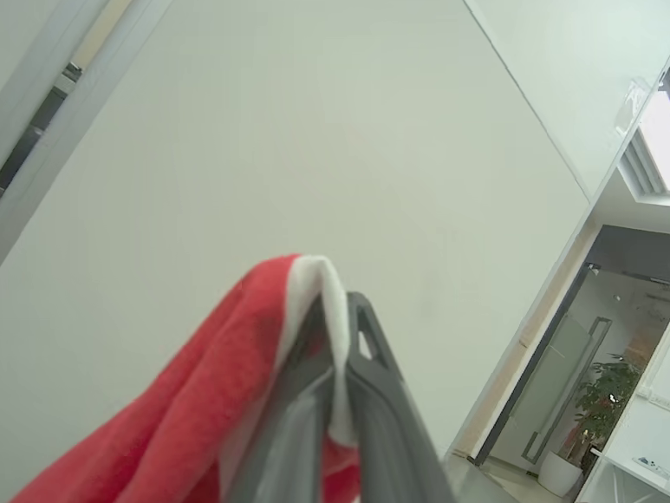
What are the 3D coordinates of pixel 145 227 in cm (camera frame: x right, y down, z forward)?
(-24.8, -3.2, 55.4)

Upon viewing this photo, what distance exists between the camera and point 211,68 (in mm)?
552

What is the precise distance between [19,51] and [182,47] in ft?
0.575

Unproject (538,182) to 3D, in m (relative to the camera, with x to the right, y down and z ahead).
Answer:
(0.403, -0.135, 0.850)

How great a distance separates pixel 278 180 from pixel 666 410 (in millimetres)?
3369

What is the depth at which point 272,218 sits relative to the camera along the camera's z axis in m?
0.633

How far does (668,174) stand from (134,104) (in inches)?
131.42

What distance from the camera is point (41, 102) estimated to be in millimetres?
483

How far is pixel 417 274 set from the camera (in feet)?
2.502

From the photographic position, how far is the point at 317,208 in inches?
25.82

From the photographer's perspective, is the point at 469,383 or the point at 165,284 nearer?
the point at 165,284

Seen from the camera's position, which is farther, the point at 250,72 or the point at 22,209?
the point at 250,72

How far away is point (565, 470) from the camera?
337.7 cm

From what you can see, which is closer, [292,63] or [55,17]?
[55,17]

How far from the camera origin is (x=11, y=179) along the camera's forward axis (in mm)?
479

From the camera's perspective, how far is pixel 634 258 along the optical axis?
331.5 cm

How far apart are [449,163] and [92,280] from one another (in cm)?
58.3
